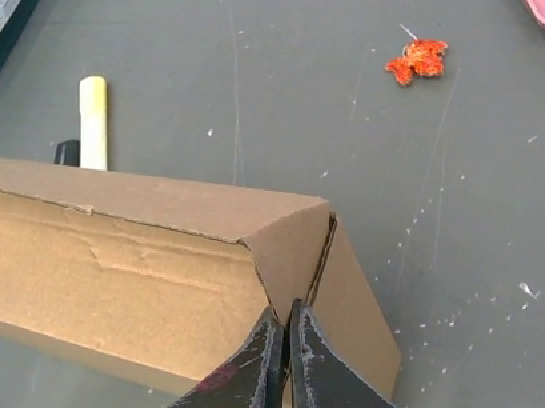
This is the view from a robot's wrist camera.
What is the distance that the fingertips are from the box @ column 137, row 278?
approximately 2.3 inches

Measured only along the gripper's pointing direction, how far away from the fingertips is the yellow marker @ column 93, row 87?
approximately 13.3 inches

